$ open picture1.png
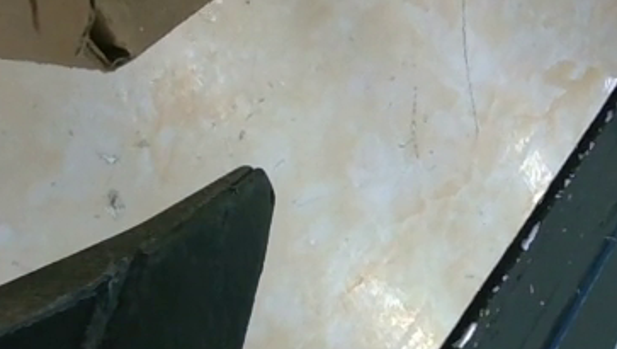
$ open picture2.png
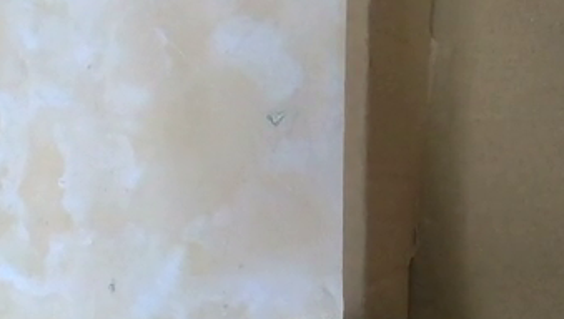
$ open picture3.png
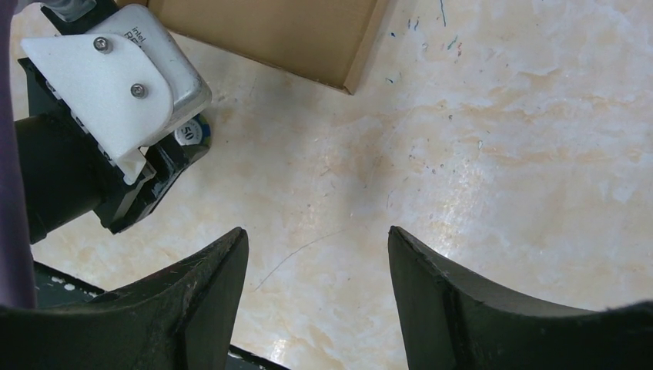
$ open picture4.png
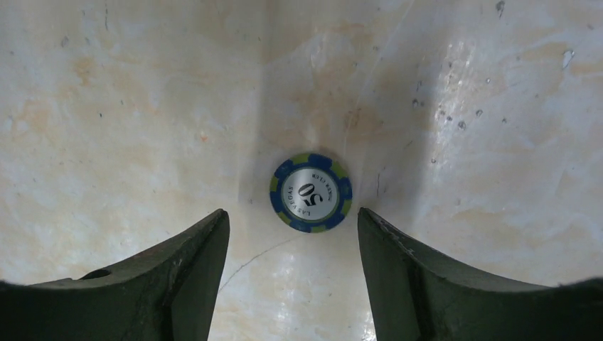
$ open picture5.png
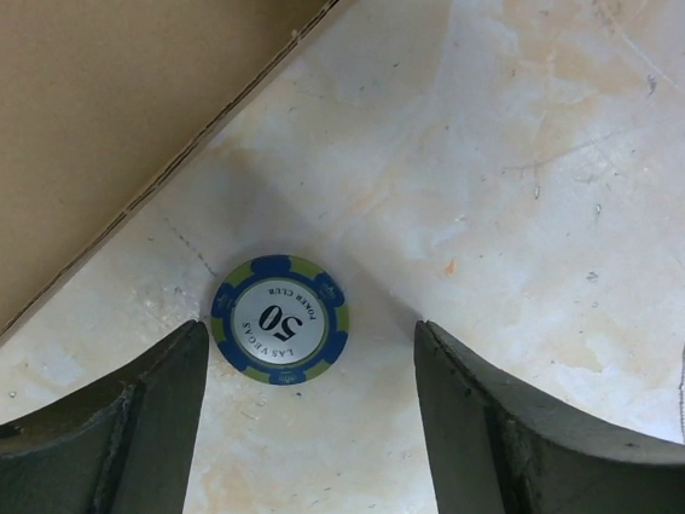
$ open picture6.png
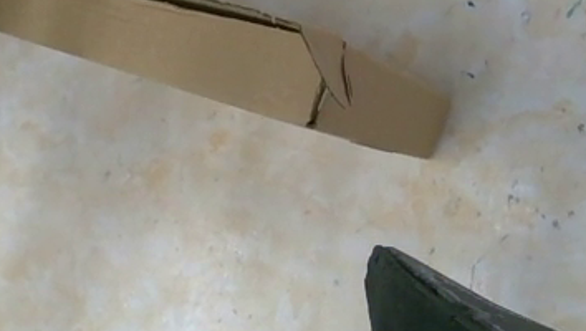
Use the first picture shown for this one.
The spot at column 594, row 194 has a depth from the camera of 412mm.
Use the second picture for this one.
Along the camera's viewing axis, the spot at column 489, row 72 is 151mm out.
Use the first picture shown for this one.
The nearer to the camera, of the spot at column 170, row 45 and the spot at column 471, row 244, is the spot at column 170, row 45.
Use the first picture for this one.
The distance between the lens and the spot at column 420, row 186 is 334mm.
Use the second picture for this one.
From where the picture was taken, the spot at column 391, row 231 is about 149mm away.
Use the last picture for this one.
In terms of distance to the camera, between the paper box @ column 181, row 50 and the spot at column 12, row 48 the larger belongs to the spot at column 12, row 48.
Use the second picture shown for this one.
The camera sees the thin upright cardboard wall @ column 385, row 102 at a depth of 147mm.
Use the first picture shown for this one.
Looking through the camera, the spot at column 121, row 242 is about 112mm away.
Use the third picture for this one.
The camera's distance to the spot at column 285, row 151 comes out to 282mm.
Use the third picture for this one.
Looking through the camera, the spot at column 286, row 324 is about 305mm away.
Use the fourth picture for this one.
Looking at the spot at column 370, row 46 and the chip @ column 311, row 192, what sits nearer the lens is the spot at column 370, row 46.
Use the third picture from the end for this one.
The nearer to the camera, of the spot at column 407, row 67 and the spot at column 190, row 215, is the spot at column 407, row 67.
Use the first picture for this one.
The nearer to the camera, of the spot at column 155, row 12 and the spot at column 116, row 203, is the spot at column 155, row 12.
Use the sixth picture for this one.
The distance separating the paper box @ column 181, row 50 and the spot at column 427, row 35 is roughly 147mm.
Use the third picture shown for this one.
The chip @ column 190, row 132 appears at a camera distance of 291mm.
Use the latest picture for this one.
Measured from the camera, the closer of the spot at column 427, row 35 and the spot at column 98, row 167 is the spot at column 427, row 35.
